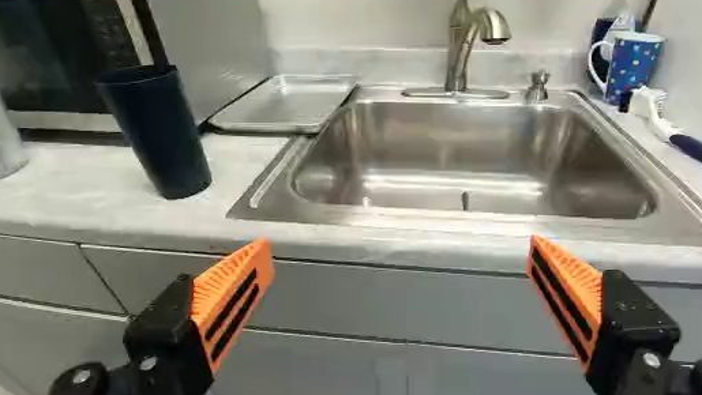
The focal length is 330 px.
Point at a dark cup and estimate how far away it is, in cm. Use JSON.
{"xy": [157, 130], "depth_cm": 40.2}
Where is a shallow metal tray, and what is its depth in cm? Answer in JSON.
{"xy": [284, 104], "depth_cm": 76.3}
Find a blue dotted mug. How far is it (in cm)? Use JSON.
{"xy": [634, 60], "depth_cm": 67.5}
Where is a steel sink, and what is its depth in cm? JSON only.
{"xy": [473, 158], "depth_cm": 81.9}
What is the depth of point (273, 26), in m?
0.867
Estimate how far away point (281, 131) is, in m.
0.632
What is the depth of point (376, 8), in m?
0.824
